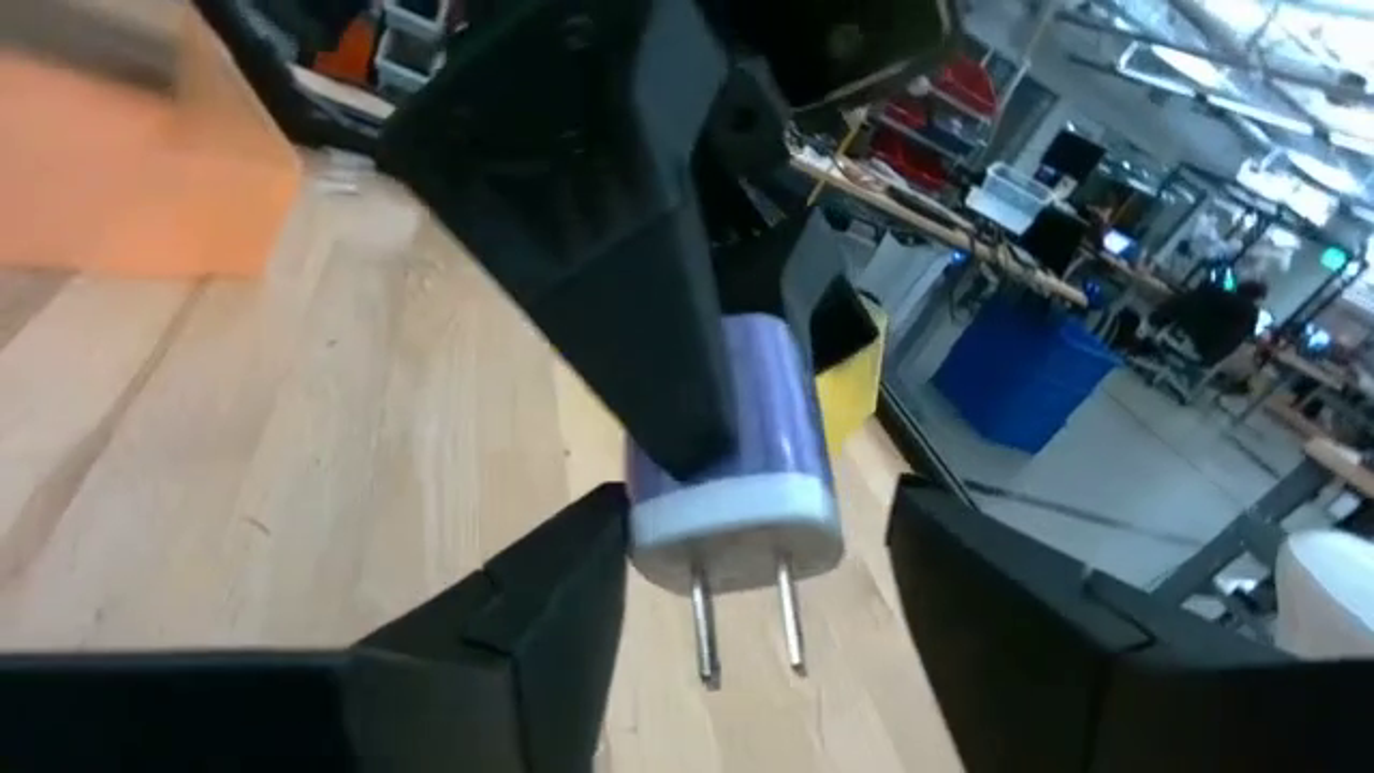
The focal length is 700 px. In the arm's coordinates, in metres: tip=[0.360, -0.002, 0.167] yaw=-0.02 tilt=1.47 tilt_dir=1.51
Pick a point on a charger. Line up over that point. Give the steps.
Charger: pixel (739, 460)
Spot straight below the gripper: (757, 507)
Offset right in the picture ≈ -0.009 m
Offset up in the picture ≈ -0.008 m, ignoring height (the point only appears above the landing spot because of the viewpoint)
Picture right, in the arm's axes = (cos(yaw), sin(yaw)) = (cos(-0.02), sin(-0.02)) = (1.000, -0.020)
Picture up, in the arm's axes = (-sin(yaw), cos(yaw)) = (0.020, 1.000)
Move = offset right × picture right + offset up × picture up = -0.009 × (1.000, -0.020) + (-0.008) × (0.020, 1.000) = (-0.009, -0.008) m
New position = tip + move = (0.360, -0.002) + (-0.009, -0.008) = (0.351, -0.010) m
Length of the move = √((-0.009)² + (-0.008)²) = 0.012 m
Lined up already (within 0.02 m)? 0.012 < 0.02, so yes
